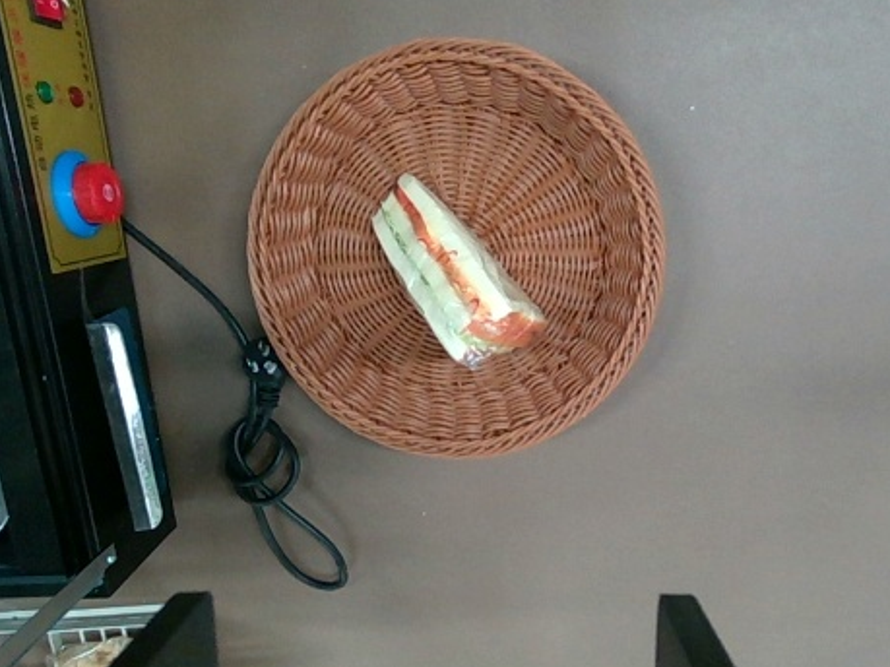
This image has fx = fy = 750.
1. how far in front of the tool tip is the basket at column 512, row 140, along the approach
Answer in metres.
0.410 metres in the pointing direction.
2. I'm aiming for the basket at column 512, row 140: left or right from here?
I'd say right.
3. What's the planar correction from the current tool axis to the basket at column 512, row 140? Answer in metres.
The gripper should go 0.025 metres to the right and 0.149 metres up.
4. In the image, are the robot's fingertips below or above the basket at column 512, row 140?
In the image, the robot's fingertips are below the basket at column 512, row 140.
